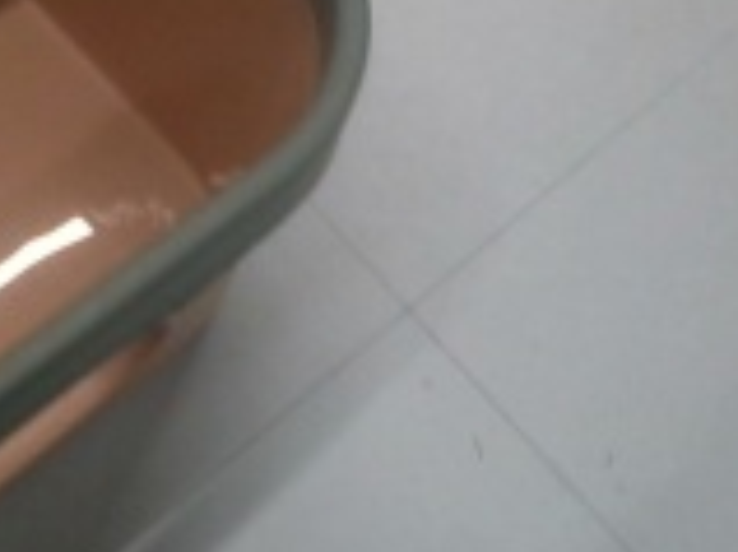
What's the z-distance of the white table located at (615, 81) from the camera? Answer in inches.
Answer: 10.0
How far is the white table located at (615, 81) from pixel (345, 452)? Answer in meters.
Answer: 0.116
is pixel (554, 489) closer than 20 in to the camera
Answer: yes
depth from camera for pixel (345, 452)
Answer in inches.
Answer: 8.0
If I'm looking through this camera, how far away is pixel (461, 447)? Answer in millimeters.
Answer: 210
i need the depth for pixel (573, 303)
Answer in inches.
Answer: 9.0
